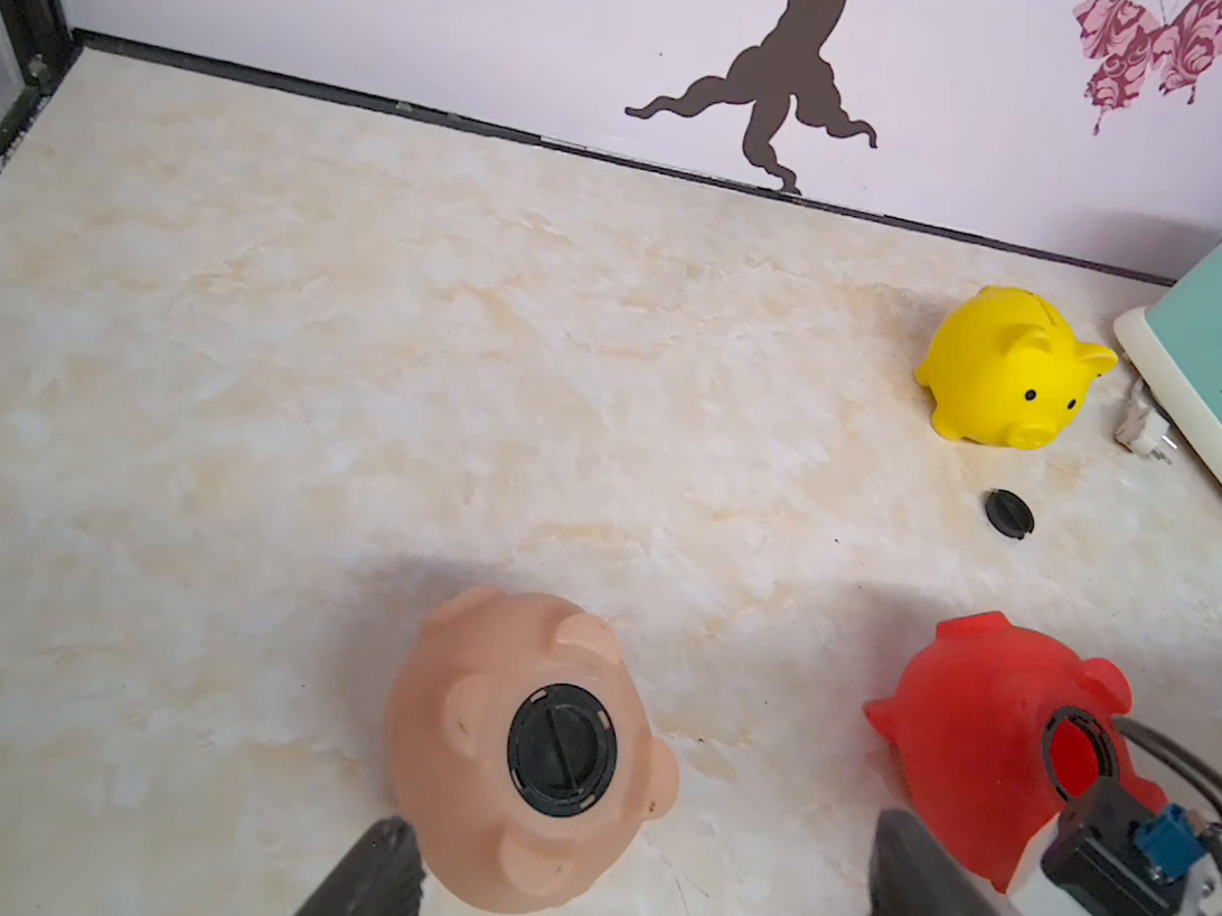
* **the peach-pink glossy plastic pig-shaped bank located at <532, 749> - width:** 9.8 cm
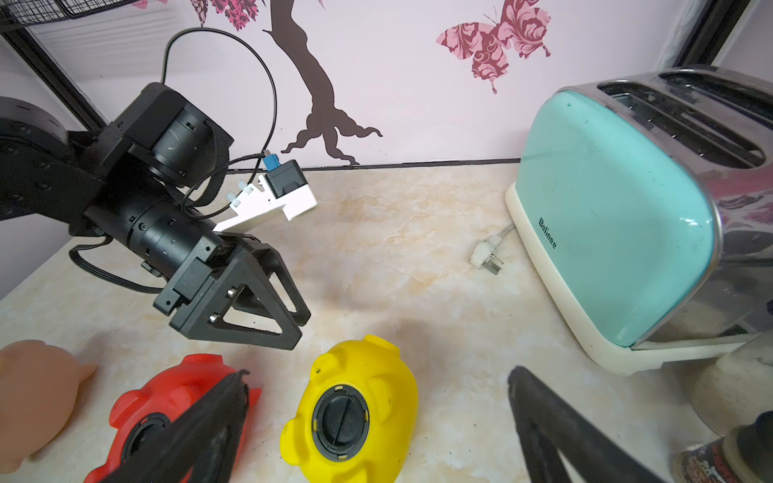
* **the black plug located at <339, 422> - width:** 4.5 cm
